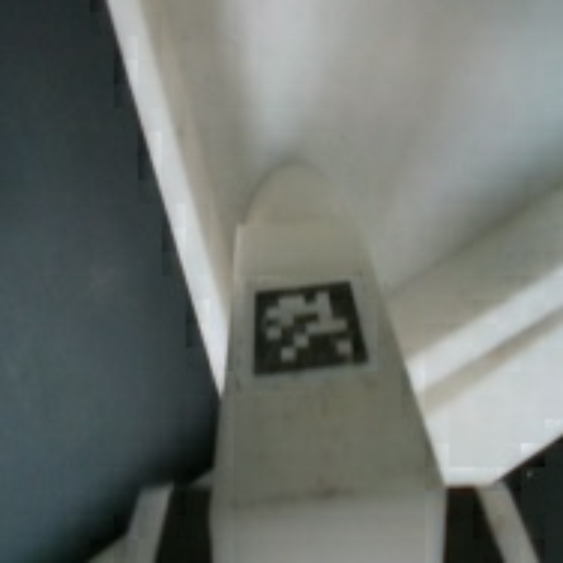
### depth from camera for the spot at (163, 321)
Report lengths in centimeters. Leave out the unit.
15.4

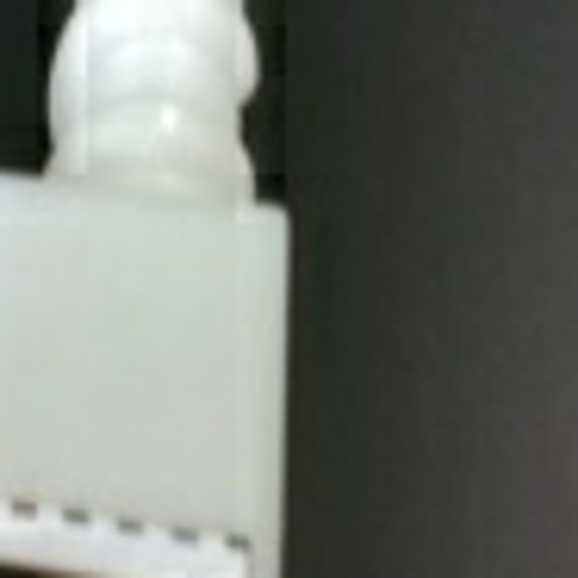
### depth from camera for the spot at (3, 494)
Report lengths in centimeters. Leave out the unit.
8.3

